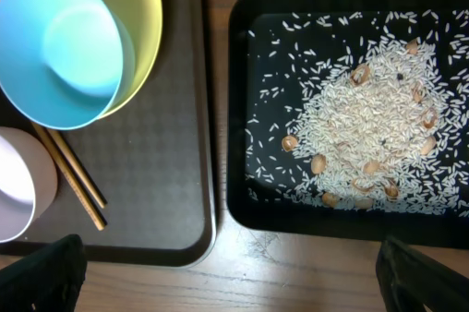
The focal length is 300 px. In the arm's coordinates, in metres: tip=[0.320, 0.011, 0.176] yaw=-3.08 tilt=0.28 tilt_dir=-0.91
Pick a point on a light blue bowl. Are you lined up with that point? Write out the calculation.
Light blue bowl: at (56, 50)
Spot straight below the gripper: (260, 152)
Error right in the picture ≈ -0.194 m
Error up in the picture ≈ 0.093 m
Picture right, in the arm's axes = (cos(yaw), sin(yaw)) = (cos(-3.08), sin(-3.08)) = (-0.998, -0.062)
Picture up, in the arm's axes = (-sin(yaw), cos(yaw)) = (0.062, -0.998)
Move = error right · picture right + error up · picture up = -0.194 · (-0.998, -0.062) + 0.093 · (0.062, -0.998) = (0.199, -0.081) m
Goal = tip + move = (0.320, 0.011) + (0.199, -0.081) = (0.519, -0.070) m
Distance to move = √(0.199² + (-0.081)²) = 0.215 m
Lined up (within 0.02 m)? 0.215 ≥ 0.02, so no
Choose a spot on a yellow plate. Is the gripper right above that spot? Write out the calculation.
Yellow plate: at (134, 4)
Spot straight below the gripper: (260, 152)
Error right in the picture ≈ -0.114 m
Error up in the picture ≈ 0.130 m
Picture right, in the arm's axes = (cos(yaw), sin(yaw)) = (cos(-3.08), sin(-3.08)) = (-0.998, -0.062)
Picture up, in the arm's axes = (-sin(yaw), cos(yaw)) = (0.062, -0.998)
Move = error right · picture right + error up · picture up = -0.114 · (-0.998, -0.062) + 0.130 · (0.062, -0.998) = (0.122, -0.123) m
Goal = tip + move = (0.320, 0.011) + (0.122, -0.123) = (0.442, -0.112) m
Distance to move = √(0.122² + (-0.123)²) = 0.173 m
Lined up (within 0.02 m)? 0.173 ≥ 0.02, so no
